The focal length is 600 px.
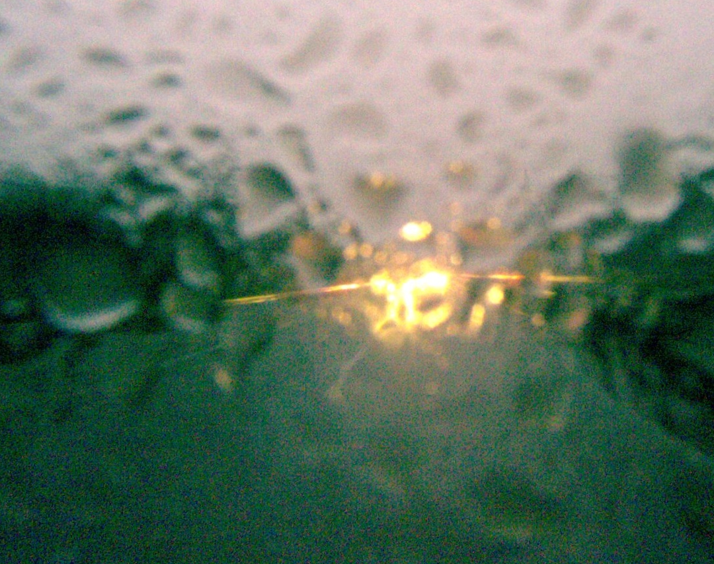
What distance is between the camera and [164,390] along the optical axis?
389 inches

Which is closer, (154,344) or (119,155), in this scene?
(154,344)

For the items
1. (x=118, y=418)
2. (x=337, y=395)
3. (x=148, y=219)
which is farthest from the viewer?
(x=148, y=219)

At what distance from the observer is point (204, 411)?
8139mm

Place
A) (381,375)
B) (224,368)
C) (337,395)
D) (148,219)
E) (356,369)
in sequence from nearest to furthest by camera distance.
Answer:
(337,395) < (381,375) < (356,369) < (224,368) < (148,219)

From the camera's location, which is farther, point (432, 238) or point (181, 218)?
point (181, 218)

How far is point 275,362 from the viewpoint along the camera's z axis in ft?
41.3

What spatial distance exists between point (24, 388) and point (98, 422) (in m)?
3.86

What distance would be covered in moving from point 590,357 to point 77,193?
5765 cm

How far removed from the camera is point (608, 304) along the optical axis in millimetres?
12856

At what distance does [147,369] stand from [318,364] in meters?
3.47

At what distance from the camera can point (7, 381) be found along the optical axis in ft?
39.8

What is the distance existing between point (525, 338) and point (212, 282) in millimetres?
52268

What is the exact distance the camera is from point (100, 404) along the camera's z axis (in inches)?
357

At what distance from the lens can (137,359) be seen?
1415 centimetres

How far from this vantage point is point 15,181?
220 feet

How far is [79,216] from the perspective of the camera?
5897 cm

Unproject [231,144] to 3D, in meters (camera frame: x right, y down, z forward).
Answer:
(-12.05, -13.56, 61.63)

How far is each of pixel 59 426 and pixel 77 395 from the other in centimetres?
234

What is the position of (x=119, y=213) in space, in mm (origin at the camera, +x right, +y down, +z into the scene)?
(-22687, -6686, 62575)

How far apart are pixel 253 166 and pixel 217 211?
591cm

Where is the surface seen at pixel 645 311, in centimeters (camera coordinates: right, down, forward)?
(534, 56, 1051)
